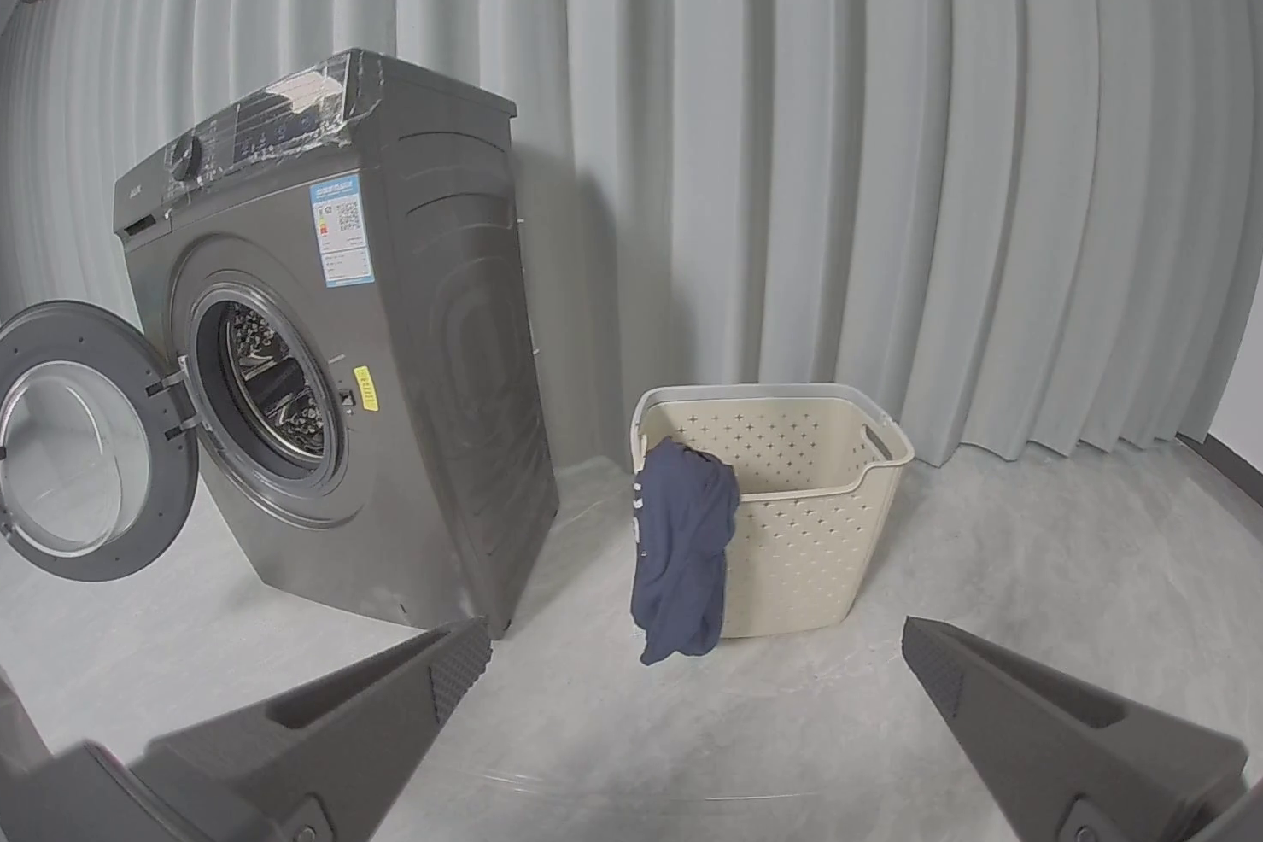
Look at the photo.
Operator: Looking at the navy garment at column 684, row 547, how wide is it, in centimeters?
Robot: 11
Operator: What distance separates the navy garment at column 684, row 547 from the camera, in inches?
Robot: 19
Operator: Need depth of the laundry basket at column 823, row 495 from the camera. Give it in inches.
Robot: 22
